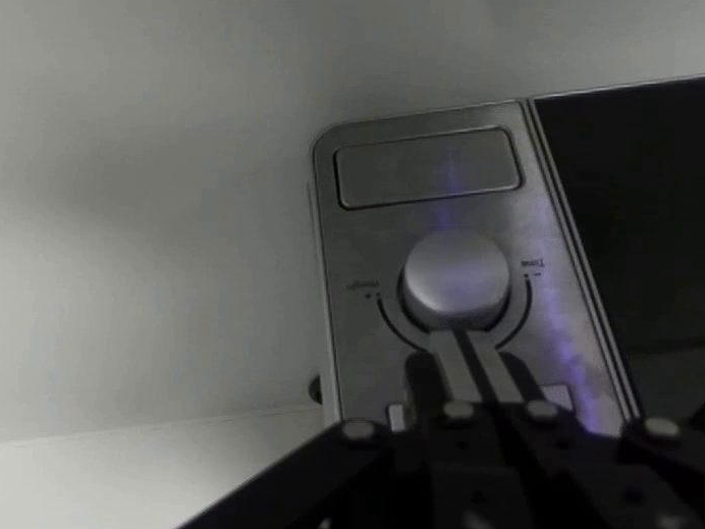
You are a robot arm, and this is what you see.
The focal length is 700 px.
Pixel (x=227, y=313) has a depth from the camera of 37.2 centimeters.
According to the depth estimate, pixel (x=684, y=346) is 19.8 centimeters from the camera.
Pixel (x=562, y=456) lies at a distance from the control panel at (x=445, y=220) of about 11.6 centimeters.
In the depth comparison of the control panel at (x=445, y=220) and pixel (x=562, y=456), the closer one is pixel (x=562, y=456).
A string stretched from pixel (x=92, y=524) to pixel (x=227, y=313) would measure 21.8 centimeters.
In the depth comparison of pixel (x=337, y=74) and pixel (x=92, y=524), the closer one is pixel (x=337, y=74).
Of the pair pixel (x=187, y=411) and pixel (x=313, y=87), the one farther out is pixel (x=187, y=411).
